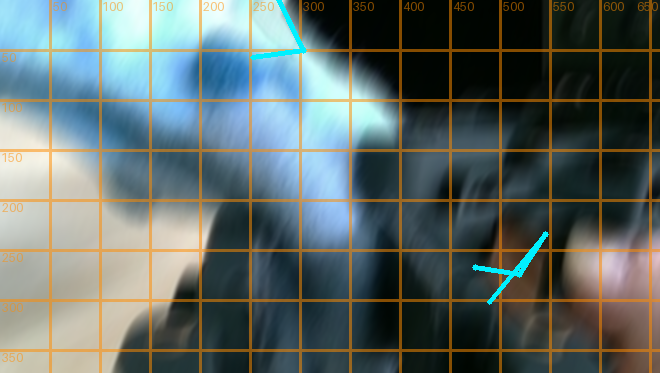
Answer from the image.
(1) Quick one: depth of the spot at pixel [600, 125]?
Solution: 0.178 meters
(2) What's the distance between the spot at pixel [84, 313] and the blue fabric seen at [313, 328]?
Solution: 0.162 meters
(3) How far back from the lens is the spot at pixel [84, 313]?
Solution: 0.215 meters
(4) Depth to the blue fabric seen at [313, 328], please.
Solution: 0.090 meters
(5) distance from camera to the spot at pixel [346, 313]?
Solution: 0.088 meters
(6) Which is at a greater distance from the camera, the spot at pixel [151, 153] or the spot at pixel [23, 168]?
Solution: The spot at pixel [23, 168]
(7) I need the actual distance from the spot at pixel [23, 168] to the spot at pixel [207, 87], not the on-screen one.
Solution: 0.183 meters
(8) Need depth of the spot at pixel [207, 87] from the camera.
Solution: 0.081 meters
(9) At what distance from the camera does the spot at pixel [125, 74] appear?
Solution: 0.080 meters
